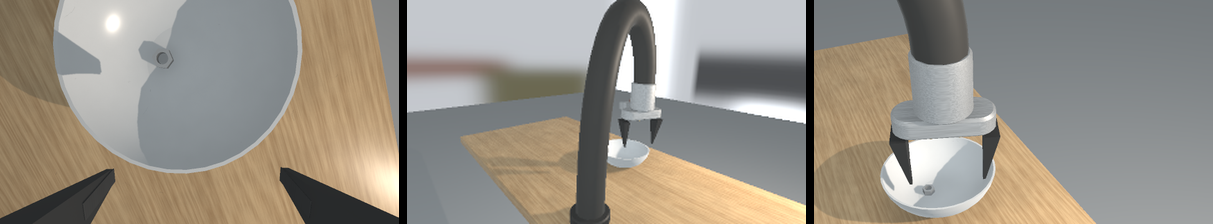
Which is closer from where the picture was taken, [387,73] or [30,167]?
[30,167]

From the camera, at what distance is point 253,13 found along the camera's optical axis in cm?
14.9

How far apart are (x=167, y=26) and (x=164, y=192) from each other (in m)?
0.167

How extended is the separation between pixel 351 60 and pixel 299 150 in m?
0.100

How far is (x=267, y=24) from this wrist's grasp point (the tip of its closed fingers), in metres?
0.122

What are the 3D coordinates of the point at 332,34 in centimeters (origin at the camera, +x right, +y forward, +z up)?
(12.3, 17.5, 7.3)

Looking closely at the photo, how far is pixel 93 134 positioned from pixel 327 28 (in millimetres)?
220

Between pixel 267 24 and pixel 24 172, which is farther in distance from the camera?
pixel 24 172

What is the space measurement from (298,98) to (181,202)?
0.164 metres

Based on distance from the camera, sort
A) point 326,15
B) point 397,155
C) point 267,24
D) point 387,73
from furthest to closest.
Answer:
point 387,73, point 397,155, point 326,15, point 267,24

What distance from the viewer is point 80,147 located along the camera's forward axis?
0.195 metres

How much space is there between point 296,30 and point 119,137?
0.151m

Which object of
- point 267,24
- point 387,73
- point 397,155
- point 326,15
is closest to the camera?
point 267,24

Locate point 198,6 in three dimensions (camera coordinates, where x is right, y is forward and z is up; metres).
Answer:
(-0.001, 0.163, 0.091)

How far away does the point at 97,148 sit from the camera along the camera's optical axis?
0.195 m

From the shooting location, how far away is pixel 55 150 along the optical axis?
19.5 cm

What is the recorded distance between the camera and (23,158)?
0.197 meters

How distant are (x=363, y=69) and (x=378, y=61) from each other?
1.5cm

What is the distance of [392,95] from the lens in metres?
0.867

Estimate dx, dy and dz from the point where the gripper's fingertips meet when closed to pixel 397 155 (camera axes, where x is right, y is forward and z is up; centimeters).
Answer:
(20.7, 9.0, -1.1)

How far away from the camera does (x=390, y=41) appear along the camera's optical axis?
82.5cm

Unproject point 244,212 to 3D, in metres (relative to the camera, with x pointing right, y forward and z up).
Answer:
(0.050, 0.208, -0.111)

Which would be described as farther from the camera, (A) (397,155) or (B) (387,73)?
(B) (387,73)

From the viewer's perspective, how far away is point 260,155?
0.644 ft

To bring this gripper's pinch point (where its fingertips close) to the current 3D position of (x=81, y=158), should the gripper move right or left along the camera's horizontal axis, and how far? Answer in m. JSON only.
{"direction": "left", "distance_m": 0.122}

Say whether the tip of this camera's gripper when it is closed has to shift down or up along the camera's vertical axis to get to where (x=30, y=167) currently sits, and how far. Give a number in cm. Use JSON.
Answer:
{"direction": "down", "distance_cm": 2.4}

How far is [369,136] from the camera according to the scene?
7.59 inches
